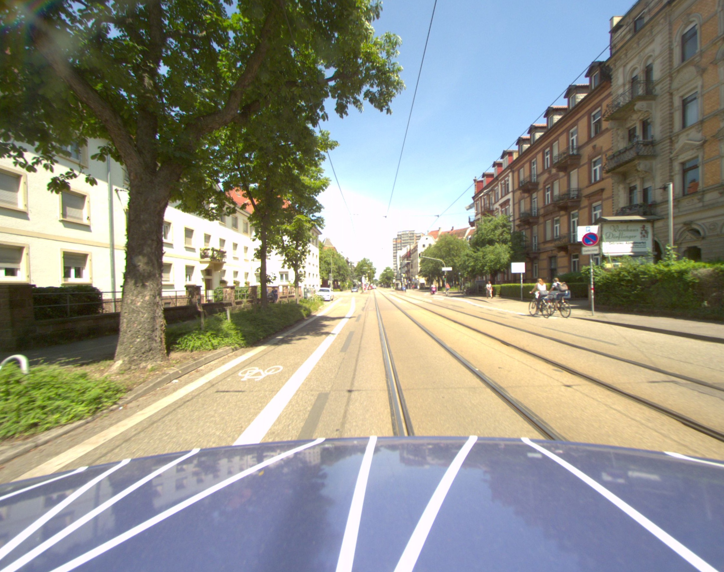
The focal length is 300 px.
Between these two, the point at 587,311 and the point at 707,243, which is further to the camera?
the point at 707,243

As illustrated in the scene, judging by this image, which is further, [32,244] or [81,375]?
[32,244]

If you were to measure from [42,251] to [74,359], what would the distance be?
10.3m

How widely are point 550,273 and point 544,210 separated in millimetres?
6408

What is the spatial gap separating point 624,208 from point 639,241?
678cm

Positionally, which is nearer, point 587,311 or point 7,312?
point 7,312

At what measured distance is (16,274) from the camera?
1295 cm

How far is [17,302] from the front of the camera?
754cm

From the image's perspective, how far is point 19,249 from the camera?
42.4 ft

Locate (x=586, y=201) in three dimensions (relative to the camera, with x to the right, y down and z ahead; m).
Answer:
(18.21, -6.83, 23.24)

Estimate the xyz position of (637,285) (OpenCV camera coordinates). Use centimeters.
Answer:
(1183, 0, 1213)

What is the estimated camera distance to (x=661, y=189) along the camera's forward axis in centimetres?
1680

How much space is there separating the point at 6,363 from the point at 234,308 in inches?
456

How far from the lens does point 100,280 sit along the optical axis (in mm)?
16522

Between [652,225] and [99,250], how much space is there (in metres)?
28.8

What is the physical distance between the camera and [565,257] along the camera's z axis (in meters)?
26.0

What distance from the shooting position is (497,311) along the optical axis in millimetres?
15278

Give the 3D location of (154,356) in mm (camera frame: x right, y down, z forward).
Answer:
(-4027, 1381, 5923)

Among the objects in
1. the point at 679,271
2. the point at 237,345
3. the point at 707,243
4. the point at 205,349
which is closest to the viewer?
the point at 205,349

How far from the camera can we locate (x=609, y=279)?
13.5m

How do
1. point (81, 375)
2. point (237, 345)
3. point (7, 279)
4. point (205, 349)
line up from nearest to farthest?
point (81, 375)
point (205, 349)
point (237, 345)
point (7, 279)

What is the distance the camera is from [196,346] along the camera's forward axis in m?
7.28

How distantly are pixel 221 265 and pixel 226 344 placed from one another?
22.5 meters
